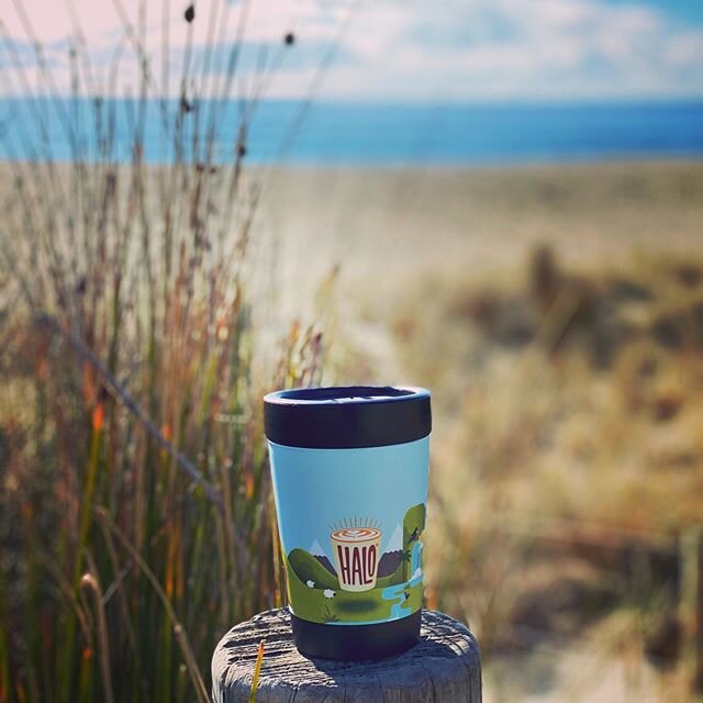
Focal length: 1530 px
What's the overall length of the black cup lid at (347,416)?
(A) 42 mm
(B) 89 mm
Answer: B
how wide would u say the reusable coffee cup at (352,513) is
(A) 136 mm
(B) 78 mm
(C) 238 mm
Answer: B
How big is the black cup base at (356,638) along its longest side?
(A) 68 mm
(B) 43 mm
Answer: A
Depth estimate for the reusable coffee cup at (352,513), please.
(A) 820 mm
(B) 1536 mm
(C) 233 mm
(D) 437 mm
Answer: A
Sanity check: how long is the reusable coffee cup at (352,513) really?
(A) 146 mm
(B) 267 mm
Answer: A
What's the z-distance of the wooden post at (344,679) from the camera?
(A) 801 mm
(B) 184 mm
(C) 384 mm
(D) 1674 mm
Answer: A
